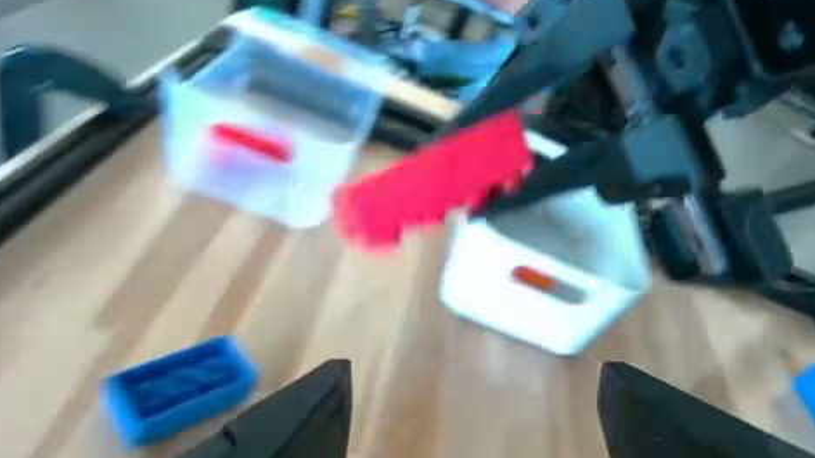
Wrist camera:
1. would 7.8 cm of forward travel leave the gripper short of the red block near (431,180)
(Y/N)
Y.
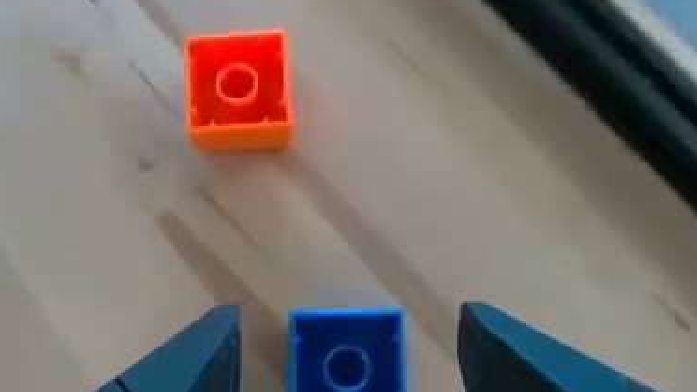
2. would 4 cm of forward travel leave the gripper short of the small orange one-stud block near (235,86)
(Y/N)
Y.
